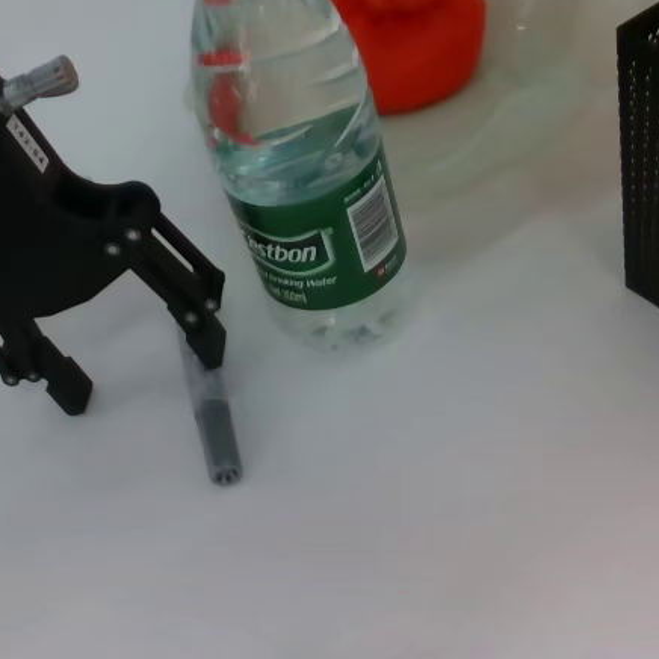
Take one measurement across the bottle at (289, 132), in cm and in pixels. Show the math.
Actual size ≈ 5.5 cm
Endpoints: (210, 155), (375, 108)
Apparent size = √((375 − 210)² + (155 − 108)²) = 172 px
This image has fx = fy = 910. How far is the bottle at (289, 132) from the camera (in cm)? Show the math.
Distance = focal length × actual size ÷ apparent size = 910 × 5.5 ÷ 172 = 29.1 cm
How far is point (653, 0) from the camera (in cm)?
41.1
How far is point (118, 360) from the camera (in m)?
0.387
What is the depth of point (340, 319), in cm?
33.3
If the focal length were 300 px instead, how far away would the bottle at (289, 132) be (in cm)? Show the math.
Distance = focal length × actual size ÷ apparent size = 300 × 5.5 ÷ 172 = 9.6 cm
